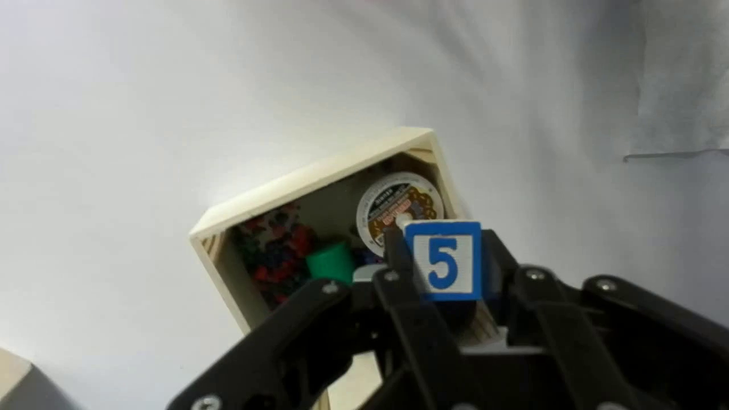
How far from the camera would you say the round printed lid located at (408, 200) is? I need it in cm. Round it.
Roughly 22 centimetres.
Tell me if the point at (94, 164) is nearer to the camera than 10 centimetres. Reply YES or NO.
NO
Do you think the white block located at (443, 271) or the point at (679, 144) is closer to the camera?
Looks like the white block located at (443, 271).
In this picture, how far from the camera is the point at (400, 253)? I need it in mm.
About 145 millimetres from the camera.
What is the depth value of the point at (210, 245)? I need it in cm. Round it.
Somewhere near 20 centimetres.
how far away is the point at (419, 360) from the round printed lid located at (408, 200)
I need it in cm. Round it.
Best guess: 14 centimetres.
